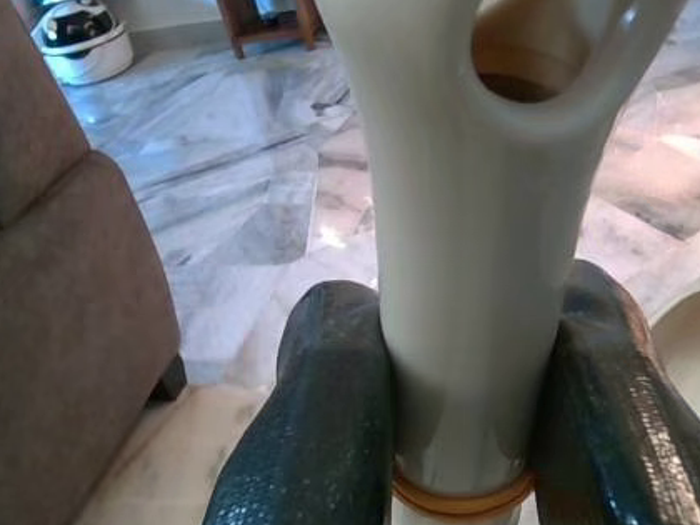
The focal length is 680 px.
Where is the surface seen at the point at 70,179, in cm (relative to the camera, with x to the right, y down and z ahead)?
(-35.7, -10.7, 91.5)

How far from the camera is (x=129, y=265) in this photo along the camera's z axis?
986 mm

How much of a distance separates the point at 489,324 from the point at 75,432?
947 mm

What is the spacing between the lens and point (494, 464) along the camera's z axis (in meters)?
0.09

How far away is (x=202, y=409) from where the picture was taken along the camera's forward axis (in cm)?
117.1

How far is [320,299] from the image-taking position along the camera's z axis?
0.10m

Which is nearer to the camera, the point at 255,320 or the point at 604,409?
the point at 604,409

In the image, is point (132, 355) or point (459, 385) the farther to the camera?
point (132, 355)

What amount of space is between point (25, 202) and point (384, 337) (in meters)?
0.89

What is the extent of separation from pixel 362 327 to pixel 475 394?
0.054 ft

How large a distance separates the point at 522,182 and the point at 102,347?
959mm

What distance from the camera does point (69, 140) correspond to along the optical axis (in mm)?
926

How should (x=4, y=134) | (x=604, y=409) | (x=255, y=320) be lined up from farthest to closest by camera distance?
(x=255, y=320) > (x=4, y=134) > (x=604, y=409)

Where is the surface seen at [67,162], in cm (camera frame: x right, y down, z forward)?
(-36.3, -12.9, 92.0)

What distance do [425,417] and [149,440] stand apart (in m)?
1.14

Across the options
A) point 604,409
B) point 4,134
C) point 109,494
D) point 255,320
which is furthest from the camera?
point 255,320

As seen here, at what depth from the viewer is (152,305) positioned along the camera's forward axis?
1.05 m

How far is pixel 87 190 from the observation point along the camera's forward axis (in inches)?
36.49

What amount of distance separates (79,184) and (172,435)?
446mm

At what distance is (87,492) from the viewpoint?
3.218 feet

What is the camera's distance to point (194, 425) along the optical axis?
1.14 meters

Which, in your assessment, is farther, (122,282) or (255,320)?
(255,320)

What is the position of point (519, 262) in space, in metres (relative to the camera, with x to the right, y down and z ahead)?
(0.017, 0.000, 0.066)
